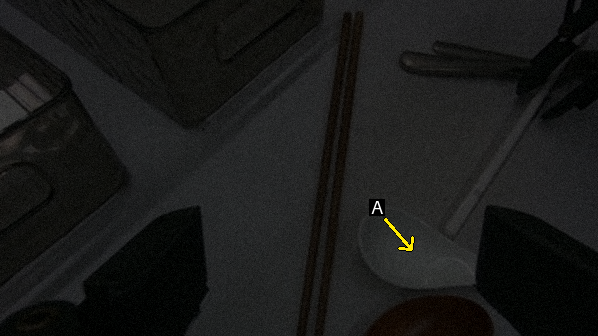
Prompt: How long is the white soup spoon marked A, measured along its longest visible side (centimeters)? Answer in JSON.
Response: {"result_cm": 6.2}

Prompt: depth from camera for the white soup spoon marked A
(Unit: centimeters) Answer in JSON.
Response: {"result_cm": 19.7}

